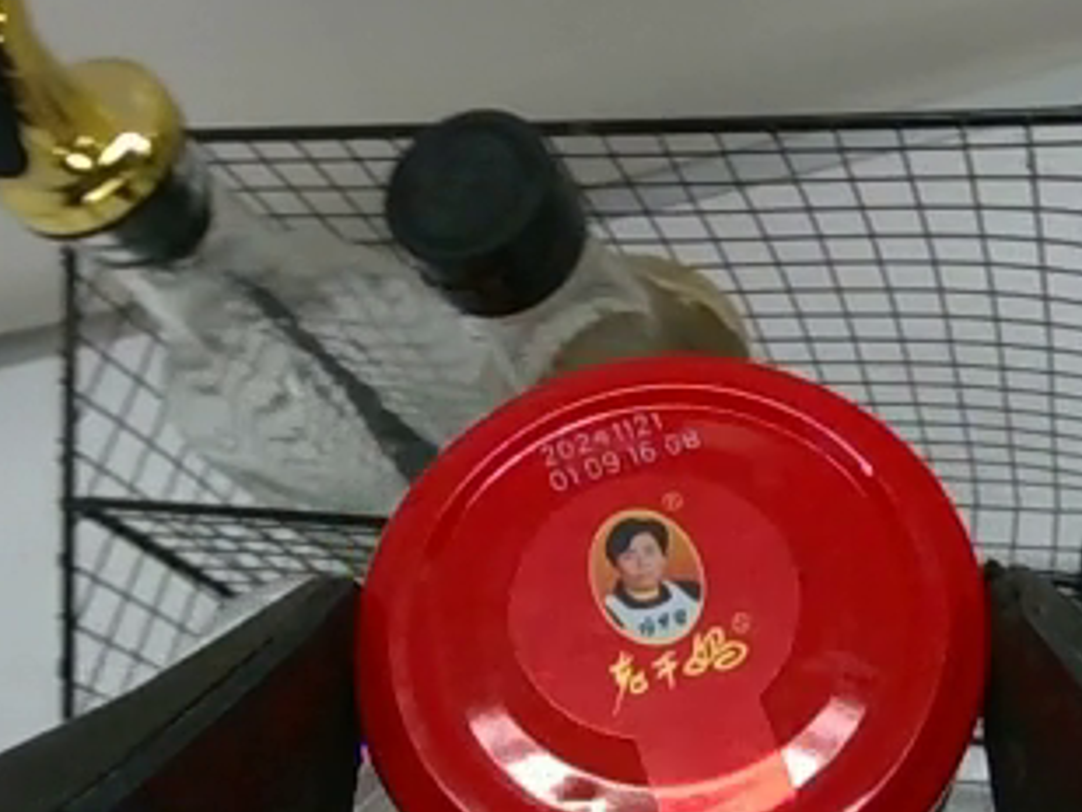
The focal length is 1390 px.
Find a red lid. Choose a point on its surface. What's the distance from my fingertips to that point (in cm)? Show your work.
Where the fingertips would meet: pixel (676, 602), depth: about 14.9 cm
Red lid: pixel (674, 631), depth: about 12.8 cm
Ahead = object depth - fingertip depth = 12.8 - 14.9 = -2.1 cm
Right of the fingertips: about 0.1 cm
Down from the fingertips: about 0.0 cm
Straight-line distance = sqrt(ahead^2 + right^2 + down^2) = sqrt((-2.1)^2 + 0.1^2 + 0.0^2) = 2.1 cm
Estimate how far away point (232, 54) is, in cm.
52.8
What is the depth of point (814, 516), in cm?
13.5
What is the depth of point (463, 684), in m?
0.13
